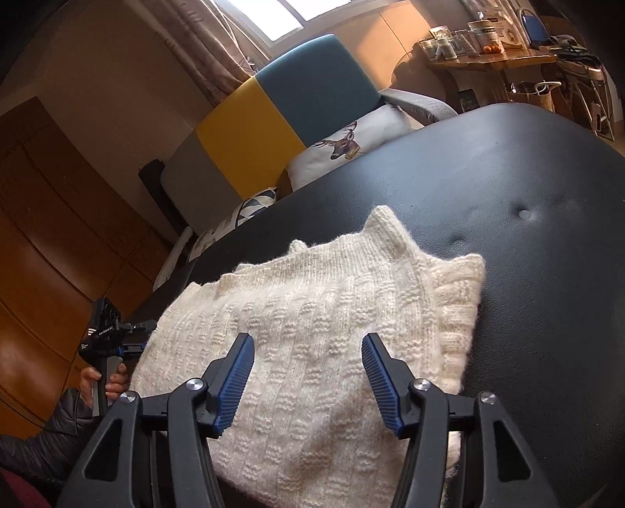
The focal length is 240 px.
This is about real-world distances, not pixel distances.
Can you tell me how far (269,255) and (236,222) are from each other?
0.550 metres

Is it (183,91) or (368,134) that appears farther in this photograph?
(183,91)

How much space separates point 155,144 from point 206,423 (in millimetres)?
1549

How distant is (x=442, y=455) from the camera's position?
4.0cm

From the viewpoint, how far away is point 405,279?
151 millimetres

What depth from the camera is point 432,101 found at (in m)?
0.443

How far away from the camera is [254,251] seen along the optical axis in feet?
1.402

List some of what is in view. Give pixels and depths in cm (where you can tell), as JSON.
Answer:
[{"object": "cluttered wooden table", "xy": [492, 59]}, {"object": "deer-print cushion", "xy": [352, 141], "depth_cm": 68.0}, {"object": "tufted button", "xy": [524, 214]}]

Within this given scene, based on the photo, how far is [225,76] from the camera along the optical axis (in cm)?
77.4

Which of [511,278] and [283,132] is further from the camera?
[283,132]

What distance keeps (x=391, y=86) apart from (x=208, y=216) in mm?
1147

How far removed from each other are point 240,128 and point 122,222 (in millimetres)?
1105

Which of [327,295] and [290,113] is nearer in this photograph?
[327,295]

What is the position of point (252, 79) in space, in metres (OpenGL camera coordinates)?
(-0.224, 0.784, -0.735)

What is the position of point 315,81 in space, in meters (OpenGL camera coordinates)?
(0.031, 0.734, -0.713)

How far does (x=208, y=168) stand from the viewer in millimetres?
978

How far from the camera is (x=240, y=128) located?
0.856 meters

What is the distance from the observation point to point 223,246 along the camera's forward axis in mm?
551
